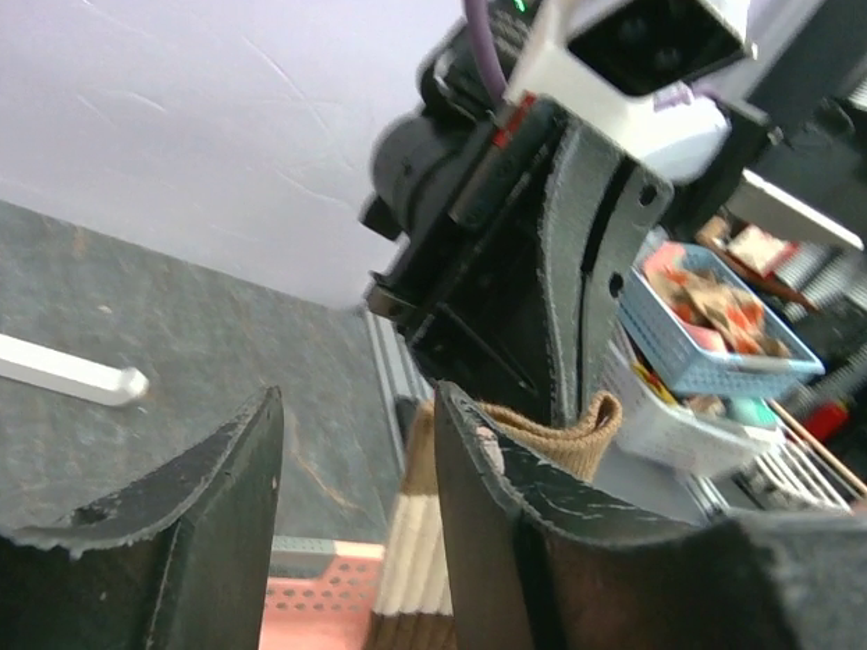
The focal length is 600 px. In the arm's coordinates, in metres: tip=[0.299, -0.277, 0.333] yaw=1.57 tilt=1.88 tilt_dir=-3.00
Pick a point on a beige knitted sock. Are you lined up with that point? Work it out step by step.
Beige knitted sock: at (414, 604)
Going straight down, the gripper lands: below the picture
Offset right in the picture ≈ 0.044 m
Offset up in the picture ≈ -0.010 m (measured parallel to the ground, though from here the point appears above the landing spot)
Picture right, in the arm's axes = (cos(yaw), sin(yaw)) = (cos(1.57), sin(1.57)) = (0.001, 1.000)
Picture up, in the arm's axes = (-sin(yaw), cos(yaw)) = (-1.000, 0.001)
Move = offset right · picture right + offset up · picture up = 0.044 · (0.001, 1.000) + (-0.010) · (-1.000, 0.001) = (0.010, 0.044) m
Target = tip + move = (0.299, -0.277) + (0.010, 0.044) = (0.309, -0.233) m
Distance to move = √(0.010² + 0.044²) = 0.045 m
Lined up (within 0.02 m)? 0.045 ≥ 0.02, so no
